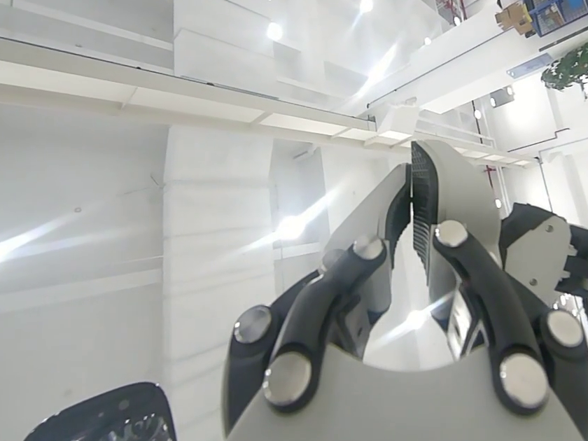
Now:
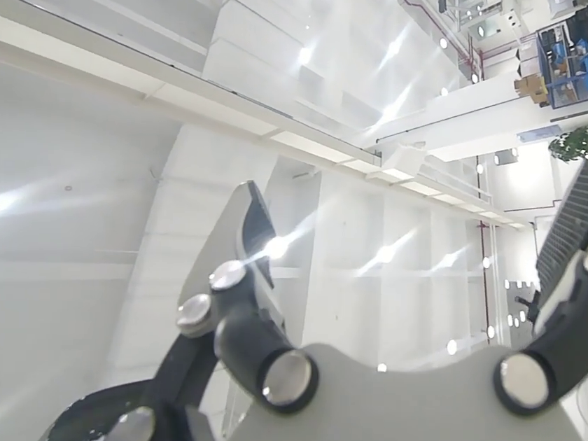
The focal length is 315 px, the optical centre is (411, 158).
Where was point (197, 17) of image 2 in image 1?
[152, 11]
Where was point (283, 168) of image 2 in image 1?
[281, 150]
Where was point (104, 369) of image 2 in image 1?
[162, 363]
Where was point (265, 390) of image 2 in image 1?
on the gripper
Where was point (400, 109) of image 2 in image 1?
[387, 68]
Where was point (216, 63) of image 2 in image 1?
[185, 56]
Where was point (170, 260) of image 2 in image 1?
[194, 256]
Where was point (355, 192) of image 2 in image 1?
[357, 160]
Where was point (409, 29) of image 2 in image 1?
out of view
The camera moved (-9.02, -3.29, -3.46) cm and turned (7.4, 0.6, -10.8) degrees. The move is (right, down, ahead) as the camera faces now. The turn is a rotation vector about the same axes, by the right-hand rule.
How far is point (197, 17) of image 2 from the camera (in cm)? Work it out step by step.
Match in image 1: (152, 11)
Lens distortion: small
Without the rotation = (152, 11) rotated by (-7.4, -0.6, 10.8) degrees = (189, 14)
Parallax in x = 189 − 197 = -8 px, too small to triangulate
Depth ≈ 405.6 cm
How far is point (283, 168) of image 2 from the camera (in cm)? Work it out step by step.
Match in image 1: (281, 150)
Lens distortion: small
Without the rotation = (281, 150) rotated by (-7.4, -0.6, 10.8) degrees = (277, 166)
Parallax in x = 277 − 283 = -6 px, too small to triangulate
Depth ≈ 537.0 cm
